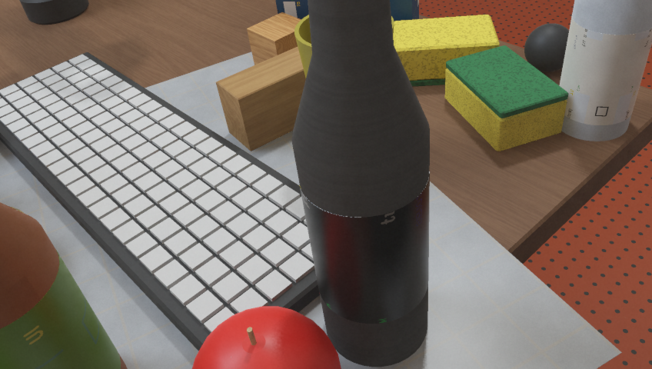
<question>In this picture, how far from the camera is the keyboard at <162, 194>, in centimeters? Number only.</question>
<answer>42.4</answer>
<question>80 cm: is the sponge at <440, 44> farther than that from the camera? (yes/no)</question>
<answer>no</answer>
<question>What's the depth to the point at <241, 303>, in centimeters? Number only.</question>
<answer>33.9</answer>
